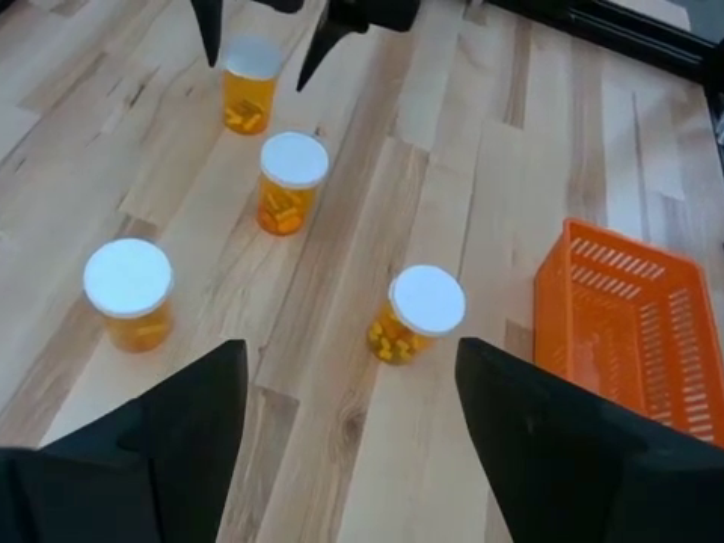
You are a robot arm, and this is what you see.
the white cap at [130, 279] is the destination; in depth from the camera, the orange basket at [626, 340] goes closer
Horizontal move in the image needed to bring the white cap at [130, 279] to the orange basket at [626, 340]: right.
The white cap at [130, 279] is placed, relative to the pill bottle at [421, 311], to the left in this shot.
